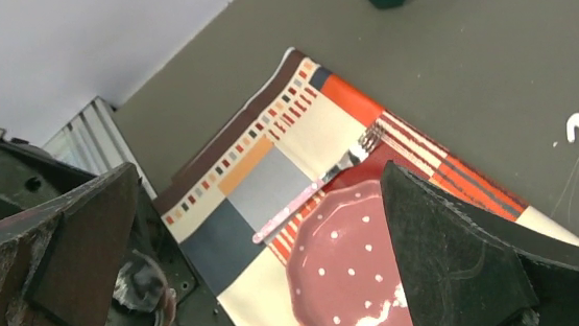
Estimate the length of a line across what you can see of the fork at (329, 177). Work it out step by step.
True size: about 19.6 cm
Endpoints: (268, 235), (382, 128)
Apparent size = sqrt((382 - 268)^2 + (235 - 128)^2) = 156 px
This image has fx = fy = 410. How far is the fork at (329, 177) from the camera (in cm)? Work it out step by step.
Distance = focal length * true size / apparent size = 410 * 19.6 / 156 = 51.5 cm
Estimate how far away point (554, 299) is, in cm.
6.1
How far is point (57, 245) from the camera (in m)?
0.091
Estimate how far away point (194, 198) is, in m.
0.582
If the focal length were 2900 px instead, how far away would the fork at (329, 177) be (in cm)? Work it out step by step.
Distance = focal length * true size / apparent size = 2900 * 19.6 / 156 = 364.4 cm
